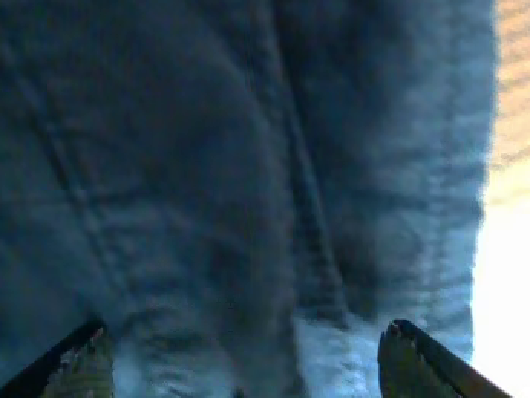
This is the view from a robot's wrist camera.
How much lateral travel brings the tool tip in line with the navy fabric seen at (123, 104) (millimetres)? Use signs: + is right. -22
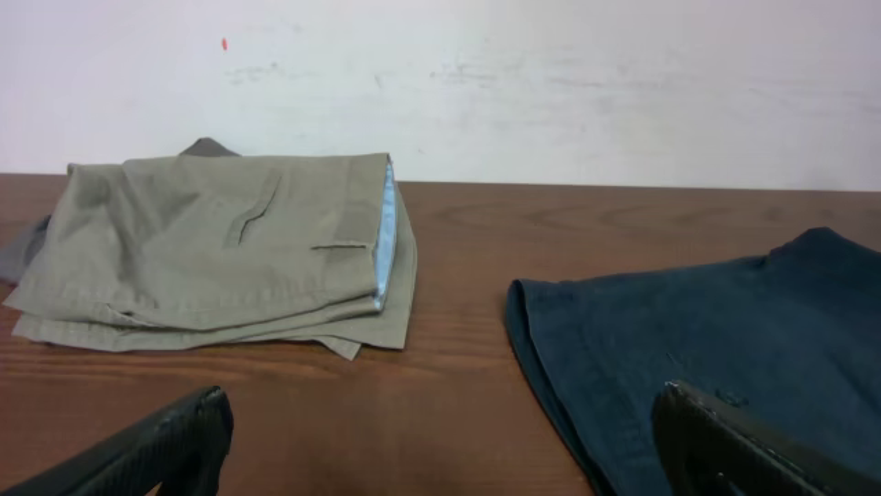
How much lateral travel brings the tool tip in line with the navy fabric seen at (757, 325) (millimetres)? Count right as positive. 258
